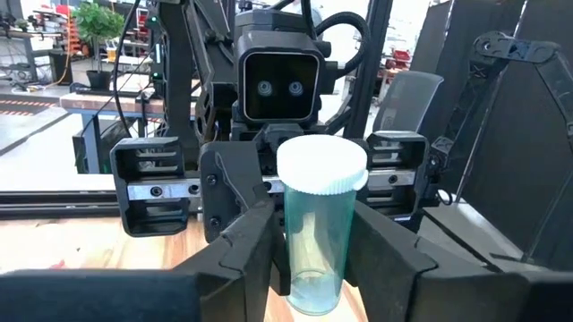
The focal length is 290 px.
> camera to the surface at <517, 217> distance pls
Around 2.19 m
> Camera-to-surface at <138, 100> range?
Around 1.37 m
> how far past the surface at <264, 83> is the surface at <551, 56>, depth-wise
Around 0.33 m
> the depth at the surface at <73, 166>?
Around 2.33 m
> Report the depth value at the surface at <33, 107>.
Around 3.48 m
> How far is the surface at <138, 100> away from the surface at <33, 107>?
Around 3.20 m
